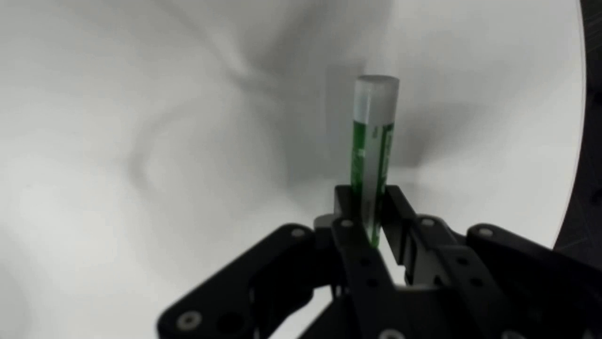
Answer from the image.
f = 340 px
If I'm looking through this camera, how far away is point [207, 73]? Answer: Roughly 179 mm.
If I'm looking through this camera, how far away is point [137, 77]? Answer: Roughly 181 mm.
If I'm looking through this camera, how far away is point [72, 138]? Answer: Roughly 198 mm.
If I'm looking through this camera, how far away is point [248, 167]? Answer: Roughly 203 mm.
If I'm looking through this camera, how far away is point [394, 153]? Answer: Roughly 196 mm.
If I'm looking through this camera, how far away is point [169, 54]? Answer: Roughly 175 mm.
